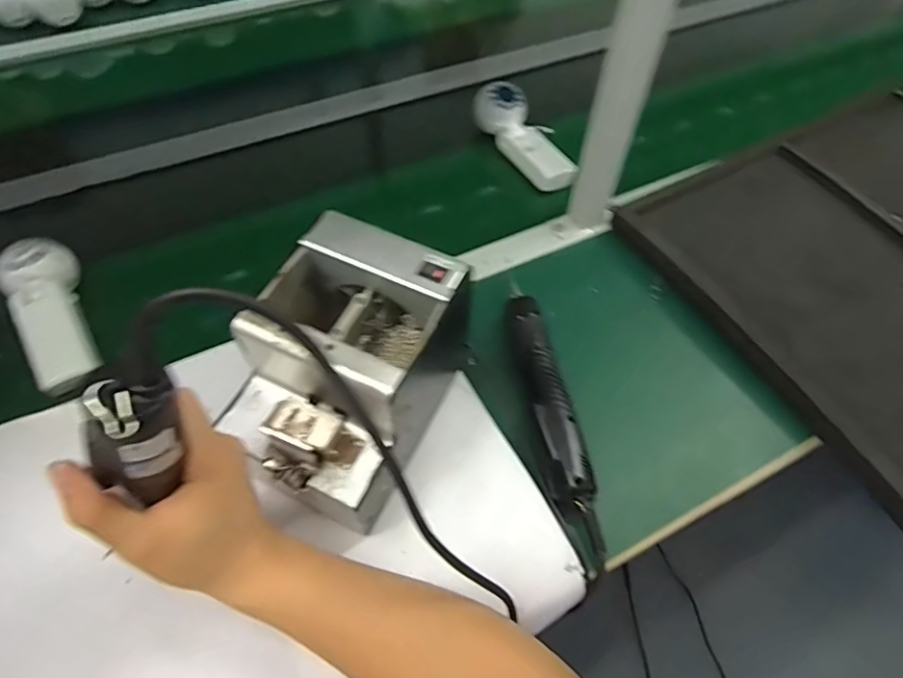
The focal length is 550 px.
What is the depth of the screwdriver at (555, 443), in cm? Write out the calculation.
Edge pixels: (512, 281), (601, 574)
Physical span across the line of sight ≈ 26.6 cm
Span in the image = √((601 − 512)² + (574 − 281)²) = 306 px
Distance from the camera = focal length × physical span ÷ span in the image = 550 × 26.6 ÷ 306 = 47.8 cm
